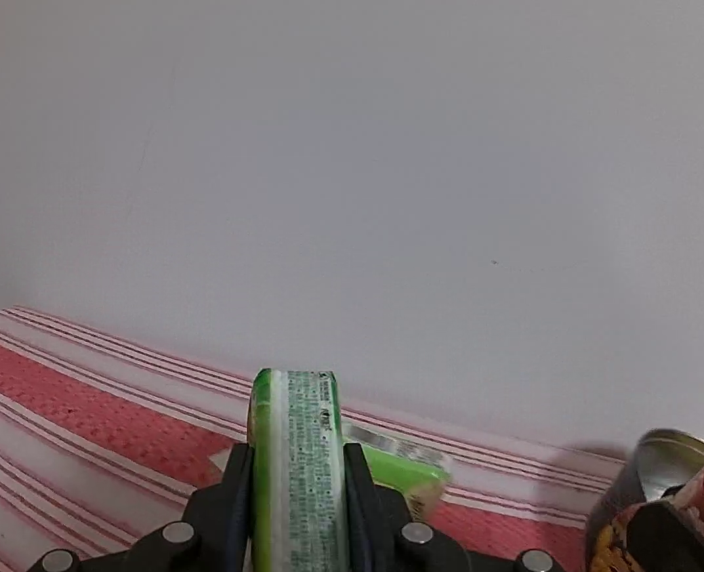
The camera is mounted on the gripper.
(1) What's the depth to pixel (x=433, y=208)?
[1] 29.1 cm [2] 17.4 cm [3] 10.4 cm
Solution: [1] 29.1 cm
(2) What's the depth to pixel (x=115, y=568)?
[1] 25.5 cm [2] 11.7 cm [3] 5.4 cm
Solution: [3] 5.4 cm
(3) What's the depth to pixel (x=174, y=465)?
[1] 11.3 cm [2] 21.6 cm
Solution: [2] 21.6 cm
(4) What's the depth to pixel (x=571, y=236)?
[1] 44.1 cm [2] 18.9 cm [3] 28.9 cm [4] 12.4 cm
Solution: [3] 28.9 cm
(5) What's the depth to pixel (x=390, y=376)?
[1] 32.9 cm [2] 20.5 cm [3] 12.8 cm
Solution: [1] 32.9 cm
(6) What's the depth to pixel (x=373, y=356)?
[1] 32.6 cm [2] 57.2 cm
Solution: [1] 32.6 cm
